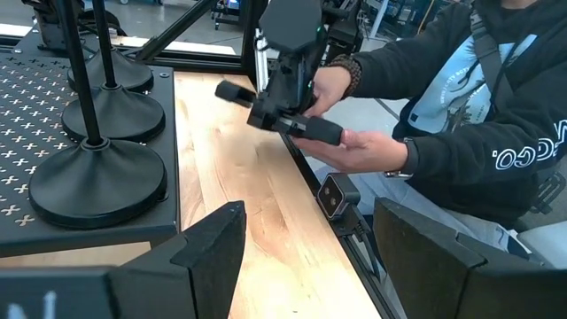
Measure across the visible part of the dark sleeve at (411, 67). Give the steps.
Physical span ≈ 9.9 cm
Edges: (398, 41), (423, 90)
Span in the image = sqrt((423 - 398)^2 + (90 - 41)^2) = 55 px
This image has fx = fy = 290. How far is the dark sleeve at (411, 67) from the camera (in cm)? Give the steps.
Depth = focal length * physical span / span in the image = 290 * 9.9 / 55 = 52.2 cm
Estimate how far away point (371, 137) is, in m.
0.35
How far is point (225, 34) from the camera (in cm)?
333.8
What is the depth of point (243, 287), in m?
0.28
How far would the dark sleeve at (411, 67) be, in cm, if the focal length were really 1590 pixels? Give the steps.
Depth = focal length * physical span / span in the image = 1590 * 9.9 / 55 = 286.2 cm
